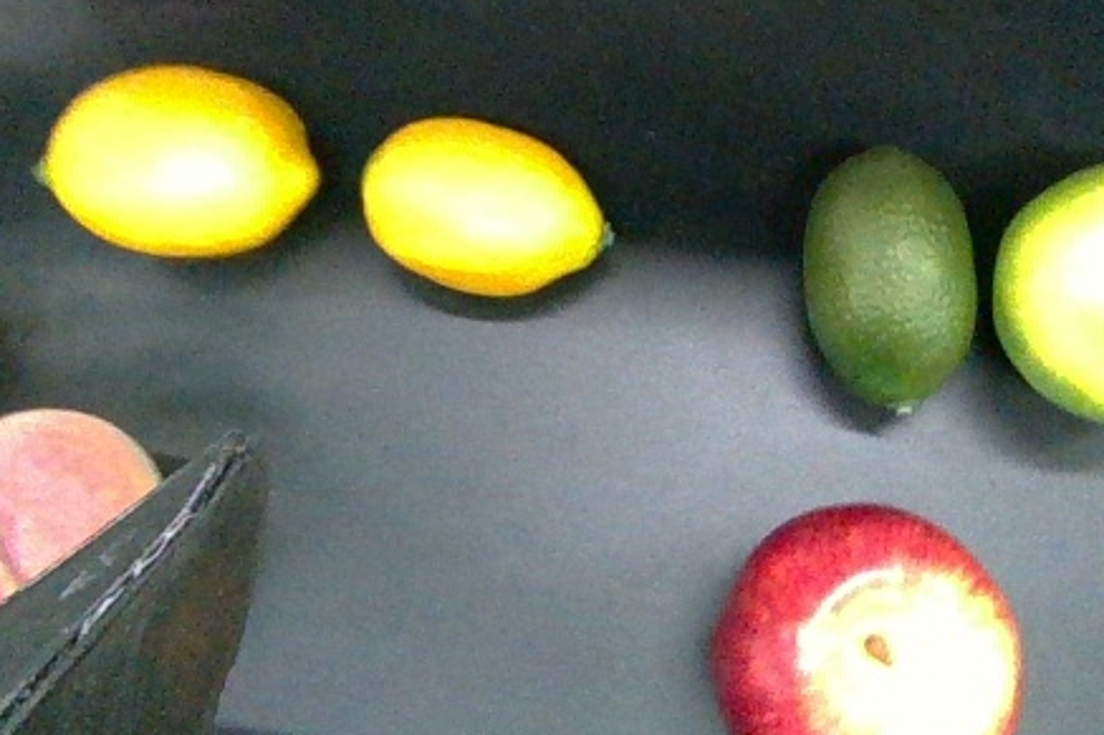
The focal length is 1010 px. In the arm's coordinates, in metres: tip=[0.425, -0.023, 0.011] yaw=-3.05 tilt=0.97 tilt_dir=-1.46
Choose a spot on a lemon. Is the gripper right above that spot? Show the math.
Lemon: at (180, 160)
Where the gripper would land: (650, 643)
Offset right in the image ≈ -0.150 m
Offset up in the image ≈ 0.137 m
Image right, in the arm's axes = (cos(yaw), sin(yaw)) = (cos(-3.05), sin(-3.05)) = (-0.996, -0.091)
Image up, in the arm's axes = (-sin(yaw), cos(yaw)) = (0.091, -0.996)
Move = offset right × image right + offset up × image up = -0.150 × (-0.996, -0.091) + 0.137 × (0.091, -0.996) = (0.162, -0.123) m
Target = tip + move = (0.425, -0.023) + (0.162, -0.123) = (0.587, -0.146) m
Length of the move = √(0.162² + (-0.123)²) = 0.203 m
Lined up (within 0.02 m)? 0.203 ≥ 0.02, so no
